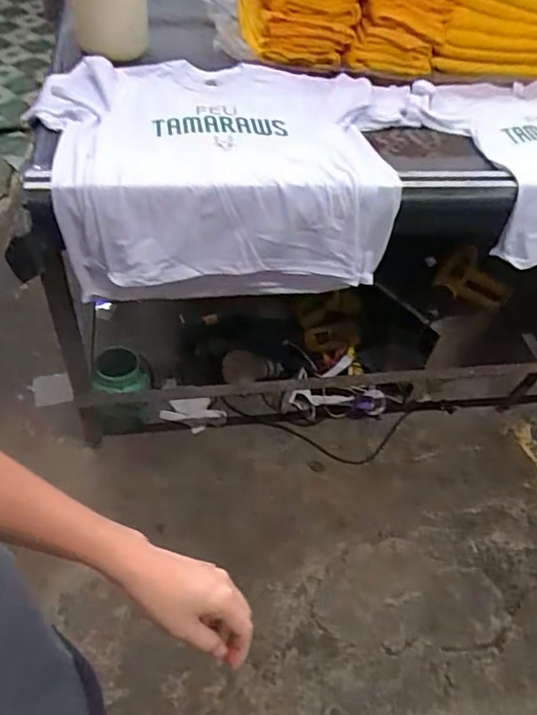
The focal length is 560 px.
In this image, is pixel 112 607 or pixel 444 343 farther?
pixel 444 343

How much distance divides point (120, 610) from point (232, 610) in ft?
2.897

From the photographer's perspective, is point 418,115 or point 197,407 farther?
point 197,407

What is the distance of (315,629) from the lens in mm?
1265

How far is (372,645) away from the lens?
48.97 inches

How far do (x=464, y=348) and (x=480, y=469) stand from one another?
36.1 cm

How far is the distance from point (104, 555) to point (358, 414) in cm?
121.9

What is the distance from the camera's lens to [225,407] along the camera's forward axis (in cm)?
164.9

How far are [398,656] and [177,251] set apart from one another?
3.271 feet

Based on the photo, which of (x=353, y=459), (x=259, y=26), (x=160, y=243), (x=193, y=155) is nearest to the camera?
(x=160, y=243)

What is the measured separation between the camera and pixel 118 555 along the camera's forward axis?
1.504 ft

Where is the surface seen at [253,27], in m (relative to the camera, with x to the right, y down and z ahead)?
(-0.039, -0.832, 1.404)

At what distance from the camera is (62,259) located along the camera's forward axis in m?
1.005

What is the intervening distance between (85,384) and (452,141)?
0.993 metres

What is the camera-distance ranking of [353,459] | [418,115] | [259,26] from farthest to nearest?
[353,459] → [259,26] → [418,115]

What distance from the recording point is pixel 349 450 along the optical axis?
5.157 feet

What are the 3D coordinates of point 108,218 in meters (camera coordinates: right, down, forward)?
(-0.270, -0.235, 0.940)

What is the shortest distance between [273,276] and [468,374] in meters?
0.706

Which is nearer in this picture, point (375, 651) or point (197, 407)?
point (375, 651)

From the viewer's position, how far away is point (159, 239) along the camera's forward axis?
0.979 m

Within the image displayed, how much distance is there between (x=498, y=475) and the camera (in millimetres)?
1573

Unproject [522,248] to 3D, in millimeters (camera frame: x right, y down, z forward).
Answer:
(513, -220, 1125)

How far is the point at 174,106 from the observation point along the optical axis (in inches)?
45.95
